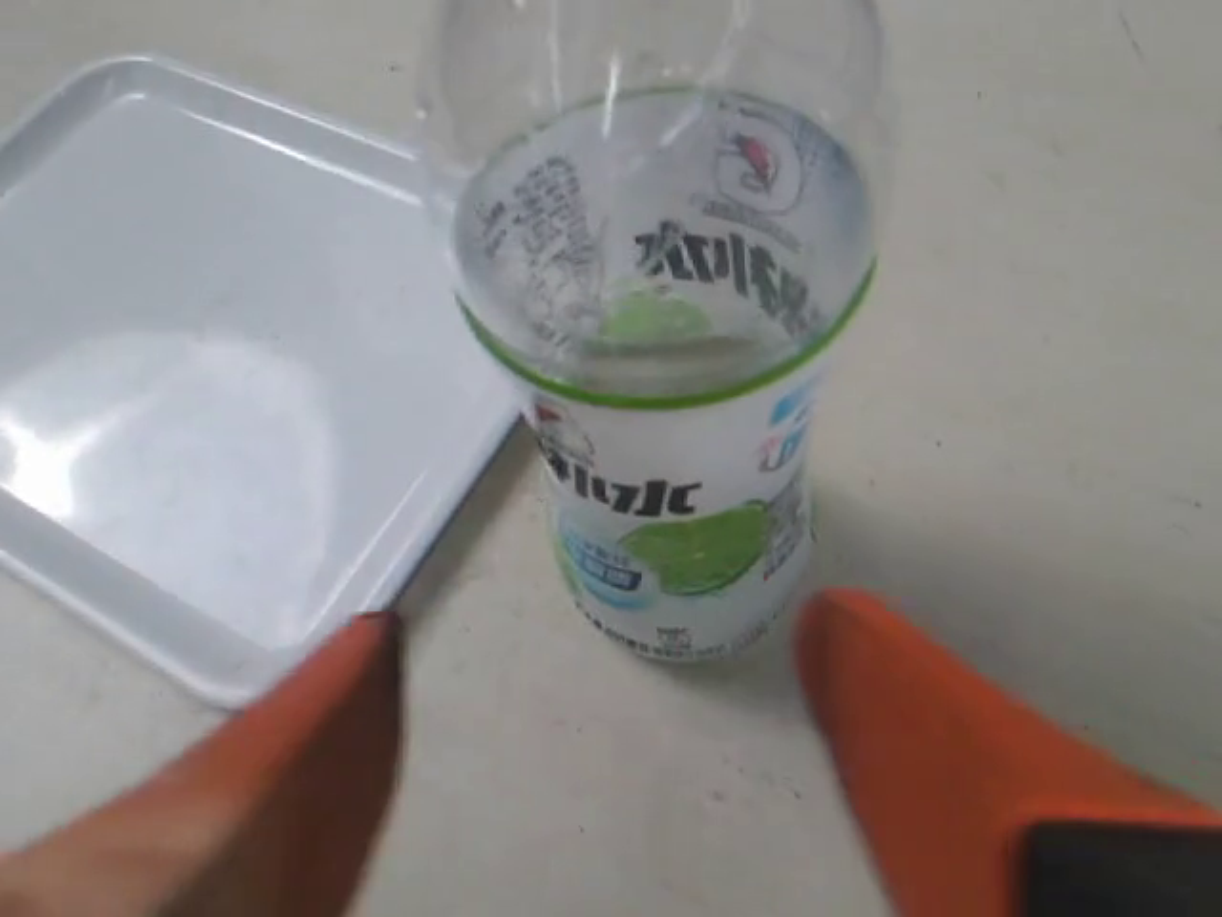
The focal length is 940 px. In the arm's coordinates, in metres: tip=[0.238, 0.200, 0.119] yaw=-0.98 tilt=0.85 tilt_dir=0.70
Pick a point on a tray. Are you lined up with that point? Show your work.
Tray: pixel (115, 516)
Spot straight below the gripper: (663, 806)
Error right in the image ≈ -0.176 m
Error up in the image ≈ 0.088 m
Image right, in the arm's axes = (cos(yaw), sin(yaw)) = (cos(-0.98), sin(-0.98)) = (0.557, -0.830)
Image up, in the arm's axes = (-sin(yaw), cos(yaw)) = (0.830, 0.557)
Move = error right · image right + error up · image up = -0.176 · (0.557, -0.830) + 0.088 · (0.830, 0.557) = (-0.025, 0.195) m
New position = tip + move = (0.238, 0.200) + (-0.025, 0.195) = (0.213, 0.395) m
Length of the move = √((-0.025)² + 0.195²) = 0.197 m
Lined up (within 0.02 m)? 0.197 ≥ 0.02, so no
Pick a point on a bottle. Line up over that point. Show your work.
Bottle: pixel (669, 383)
Spot straight below the gripper: (663, 806)
Error right in the image ≈ 0.007 m
Error up in the image ≈ 0.048 m
Image right, in the arm's axes = (cos(yaw), sin(yaw)) = (cos(-0.98), sin(-0.98)) = (0.557, -0.830)
Image up, in the arm's axes = (-sin(yaw), cos(yaw)) = (0.830, 0.557)
Move = error right · image right + error up · image up = 0.007 · (0.557, -0.830) + 0.048 · (0.830, 0.557) = (0.044, 0.021) m
New position = tip + move = (0.238, 0.200) + (0.044, 0.021) = (0.282, 0.221) m
Length of the move = √(0.044² + 0.021²) = 0.049 m
Already lined up (within 0.02 m)? 0.049 ≥ 0.02, so no
